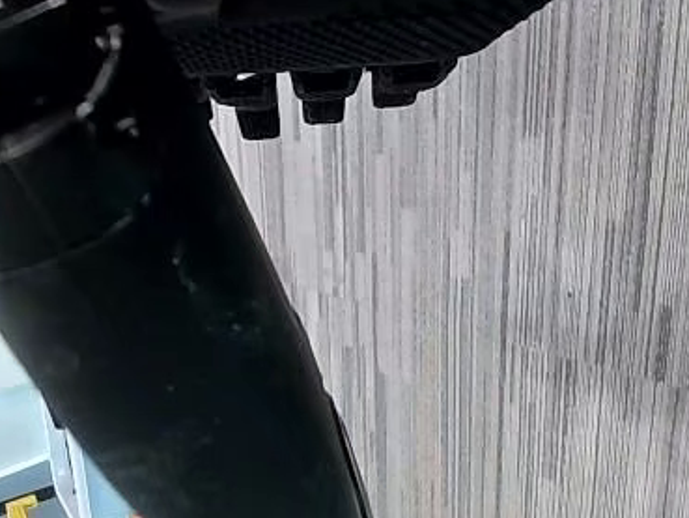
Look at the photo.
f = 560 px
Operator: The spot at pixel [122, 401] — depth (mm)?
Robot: ~62 mm.
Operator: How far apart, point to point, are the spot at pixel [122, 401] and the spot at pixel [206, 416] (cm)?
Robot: ~1.0 cm.
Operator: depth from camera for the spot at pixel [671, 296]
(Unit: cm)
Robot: ~62.3 cm.
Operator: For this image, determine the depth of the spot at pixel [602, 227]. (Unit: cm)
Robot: ~66.6 cm.
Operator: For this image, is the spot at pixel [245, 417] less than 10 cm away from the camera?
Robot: Yes.
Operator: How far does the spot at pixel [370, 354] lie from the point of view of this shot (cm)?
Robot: ~99.6 cm.
